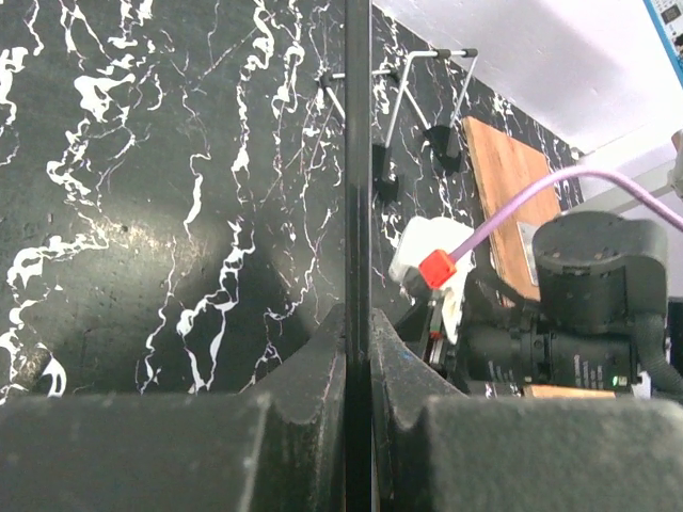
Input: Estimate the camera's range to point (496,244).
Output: 63.0 cm
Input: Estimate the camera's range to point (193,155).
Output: 40.4 cm
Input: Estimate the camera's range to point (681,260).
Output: 77.0 cm
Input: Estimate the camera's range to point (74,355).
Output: 30.0 cm
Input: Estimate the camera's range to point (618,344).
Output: 27.0 cm
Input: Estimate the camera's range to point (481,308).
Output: 33.2 cm
